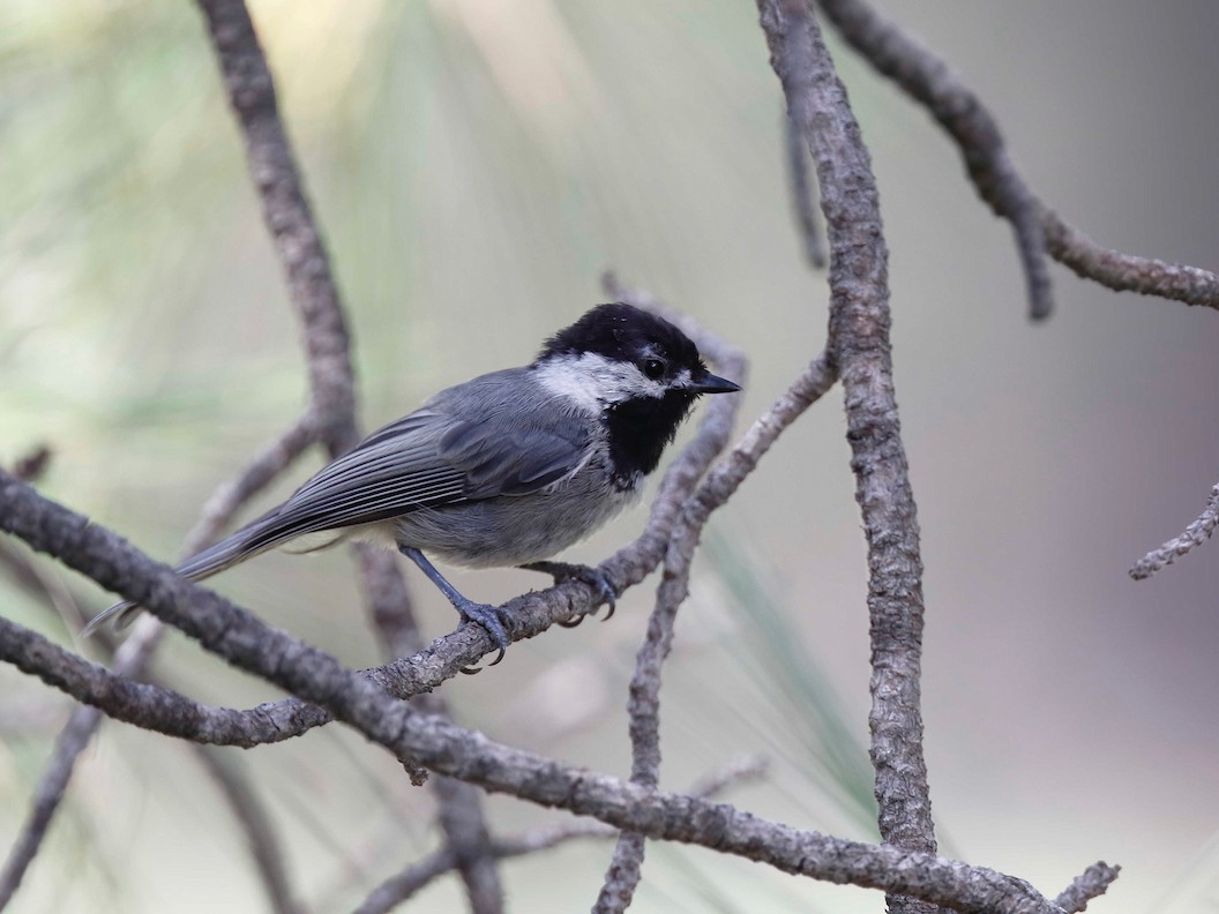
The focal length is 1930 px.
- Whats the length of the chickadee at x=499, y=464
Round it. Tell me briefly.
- around 12 centimetres
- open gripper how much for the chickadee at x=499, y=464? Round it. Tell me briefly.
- Just about 4 centimetres.
